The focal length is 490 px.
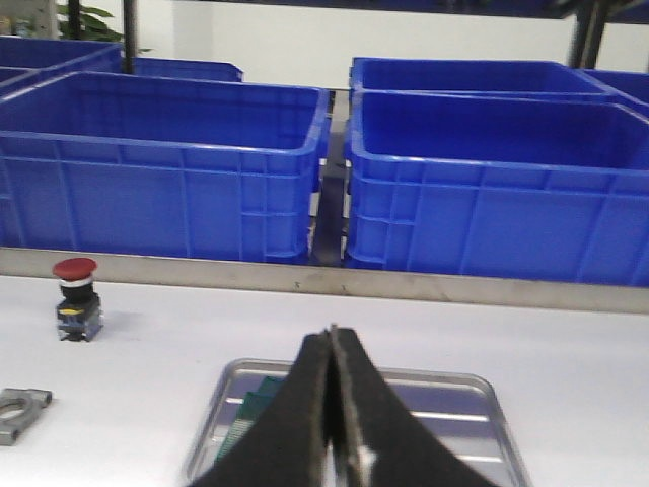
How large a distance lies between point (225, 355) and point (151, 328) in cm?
9.0

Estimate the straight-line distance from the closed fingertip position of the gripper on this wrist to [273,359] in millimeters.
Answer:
353

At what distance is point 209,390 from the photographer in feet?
1.383

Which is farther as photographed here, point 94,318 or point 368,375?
point 94,318

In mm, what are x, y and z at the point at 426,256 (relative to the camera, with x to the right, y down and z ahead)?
(108, 26, 547)

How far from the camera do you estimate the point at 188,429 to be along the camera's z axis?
0.384 meters

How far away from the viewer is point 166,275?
1.846ft

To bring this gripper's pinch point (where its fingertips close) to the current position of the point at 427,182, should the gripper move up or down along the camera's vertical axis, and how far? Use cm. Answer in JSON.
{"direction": "up", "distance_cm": 8.4}

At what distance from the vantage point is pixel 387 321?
52.7 cm

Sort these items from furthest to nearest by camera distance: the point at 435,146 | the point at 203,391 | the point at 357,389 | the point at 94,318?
1. the point at 435,146
2. the point at 94,318
3. the point at 203,391
4. the point at 357,389

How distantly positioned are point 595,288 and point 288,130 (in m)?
0.462

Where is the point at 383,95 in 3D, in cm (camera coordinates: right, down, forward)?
(8.2, -20.4, 74.0)

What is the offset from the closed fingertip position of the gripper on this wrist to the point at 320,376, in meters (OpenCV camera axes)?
(-0.002, -0.005, -0.026)

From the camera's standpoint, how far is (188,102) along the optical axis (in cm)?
74.9

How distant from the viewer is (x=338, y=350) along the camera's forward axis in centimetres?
10.1

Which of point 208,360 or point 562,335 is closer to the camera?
point 208,360

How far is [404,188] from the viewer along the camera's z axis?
51.0 cm

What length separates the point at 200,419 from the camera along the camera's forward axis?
15.40 inches

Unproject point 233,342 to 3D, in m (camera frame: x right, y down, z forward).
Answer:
(-0.092, 0.106, 0.481)

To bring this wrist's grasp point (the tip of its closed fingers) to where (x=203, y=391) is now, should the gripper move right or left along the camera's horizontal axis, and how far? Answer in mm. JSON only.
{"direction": "left", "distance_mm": 106}

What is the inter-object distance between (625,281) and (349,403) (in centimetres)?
57.0

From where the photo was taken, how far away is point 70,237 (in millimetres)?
566

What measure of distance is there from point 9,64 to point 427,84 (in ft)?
2.505

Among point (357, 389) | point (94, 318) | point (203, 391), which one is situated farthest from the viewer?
point (94, 318)

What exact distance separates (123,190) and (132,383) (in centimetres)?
20.9

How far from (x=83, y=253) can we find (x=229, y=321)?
193 millimetres

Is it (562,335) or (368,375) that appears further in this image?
(562,335)
